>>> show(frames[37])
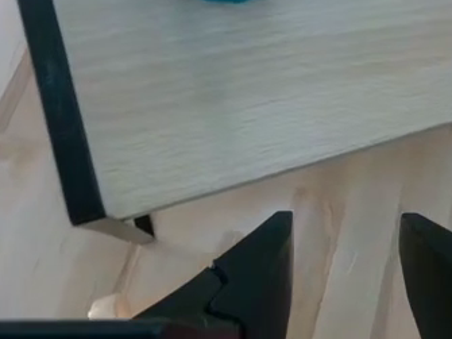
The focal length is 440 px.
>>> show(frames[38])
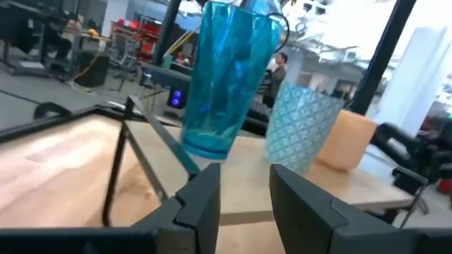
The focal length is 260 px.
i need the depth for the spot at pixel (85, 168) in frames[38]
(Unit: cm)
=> Roughly 48.3 centimeters
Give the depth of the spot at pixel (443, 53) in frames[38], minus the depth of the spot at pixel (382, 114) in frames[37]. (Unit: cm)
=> 288.6 centimeters
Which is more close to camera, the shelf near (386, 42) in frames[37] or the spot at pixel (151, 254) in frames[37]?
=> The shelf near (386, 42) in frames[37]
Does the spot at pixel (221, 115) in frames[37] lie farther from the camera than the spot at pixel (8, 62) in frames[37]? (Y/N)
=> N
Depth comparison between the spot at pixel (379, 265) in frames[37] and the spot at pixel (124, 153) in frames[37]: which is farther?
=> The spot at pixel (379, 265) in frames[37]
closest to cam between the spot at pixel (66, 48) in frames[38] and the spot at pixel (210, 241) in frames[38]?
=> The spot at pixel (210, 241) in frames[38]
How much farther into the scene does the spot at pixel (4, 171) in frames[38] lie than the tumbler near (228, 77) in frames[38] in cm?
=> Roughly 12.3 centimeters
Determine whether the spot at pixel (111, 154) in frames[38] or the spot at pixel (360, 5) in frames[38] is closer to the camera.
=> The spot at pixel (111, 154) in frames[38]
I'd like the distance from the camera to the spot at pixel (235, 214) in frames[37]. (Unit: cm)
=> Roughly 33.5 centimeters
